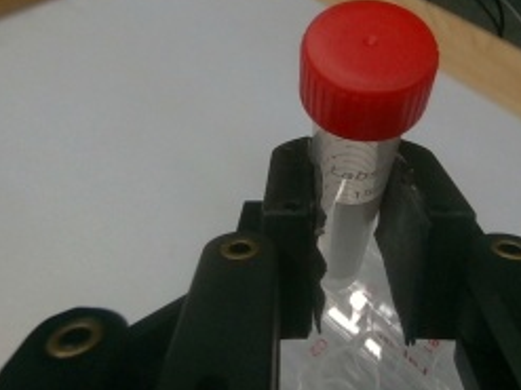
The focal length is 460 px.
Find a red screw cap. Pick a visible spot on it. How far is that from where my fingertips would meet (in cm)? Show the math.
Where the fingertips would meet: at (339, 180), depth ≈ 11.2 cm
Red screw cap: at (368, 45), depth ≈ 6.5 cm
Forward = object depth - fingertip depth = 6.5 - 11.2 = -4.7 cm
Right of the fingertips ≈ 0.0 cm
Down from the fingertips ≈ -2.2 cm
Distance = √(forward² + right² + down²) = √((-4.7)² + 0.0² + (-2.2)²) = 5.2 cm
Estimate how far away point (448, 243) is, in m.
0.07
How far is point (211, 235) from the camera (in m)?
0.24
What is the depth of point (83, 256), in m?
0.23
